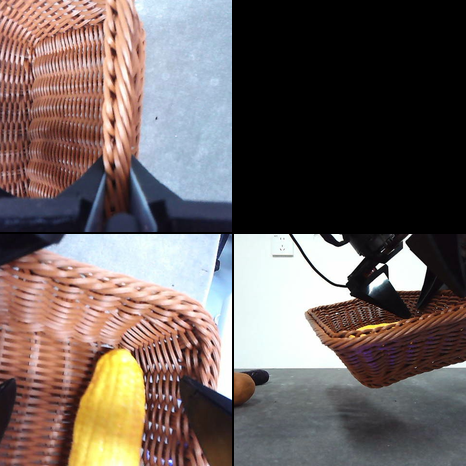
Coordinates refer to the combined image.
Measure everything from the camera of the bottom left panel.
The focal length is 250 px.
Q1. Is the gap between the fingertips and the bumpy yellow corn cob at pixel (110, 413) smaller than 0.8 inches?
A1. No

